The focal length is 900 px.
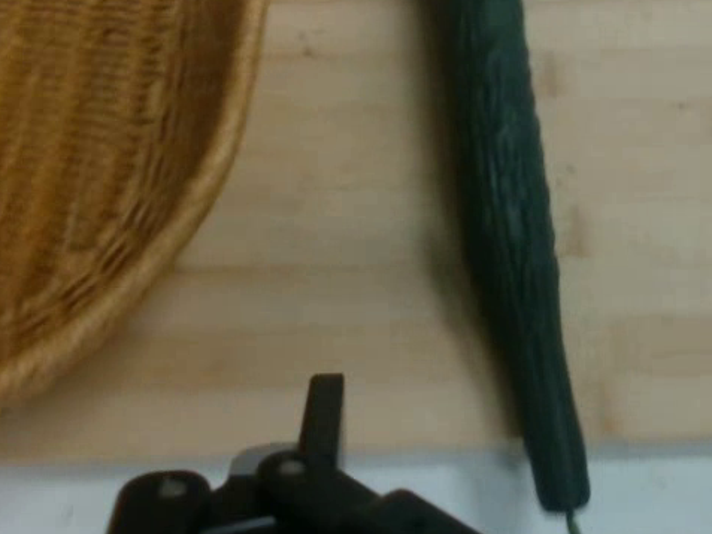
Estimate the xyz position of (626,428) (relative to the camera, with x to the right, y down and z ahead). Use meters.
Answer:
(0.101, 0.060, 0.337)

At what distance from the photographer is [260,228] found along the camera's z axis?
361 millimetres

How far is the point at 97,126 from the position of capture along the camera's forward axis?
367 millimetres

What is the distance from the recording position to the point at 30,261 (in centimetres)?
34.8

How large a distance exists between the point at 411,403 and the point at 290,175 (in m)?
0.105

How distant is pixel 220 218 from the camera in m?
0.363

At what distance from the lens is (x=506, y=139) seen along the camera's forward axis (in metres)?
0.334

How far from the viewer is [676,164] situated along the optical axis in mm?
371

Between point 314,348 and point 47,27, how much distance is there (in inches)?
6.91

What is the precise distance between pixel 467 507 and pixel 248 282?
118 mm

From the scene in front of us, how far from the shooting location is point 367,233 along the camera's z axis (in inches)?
14.20

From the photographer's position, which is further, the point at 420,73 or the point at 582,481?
the point at 420,73

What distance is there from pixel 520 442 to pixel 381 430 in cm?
5.2

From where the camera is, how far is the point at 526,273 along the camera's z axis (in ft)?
1.082

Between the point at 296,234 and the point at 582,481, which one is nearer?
the point at 582,481

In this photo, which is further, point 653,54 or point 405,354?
point 653,54

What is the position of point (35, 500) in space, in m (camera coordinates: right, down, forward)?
(-0.112, 0.082, 0.327)

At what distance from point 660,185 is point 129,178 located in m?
0.215

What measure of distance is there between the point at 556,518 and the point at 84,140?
0.232 m

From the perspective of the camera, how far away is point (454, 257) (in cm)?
35.8

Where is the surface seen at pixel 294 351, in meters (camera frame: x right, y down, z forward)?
(-0.023, 0.032, 0.345)
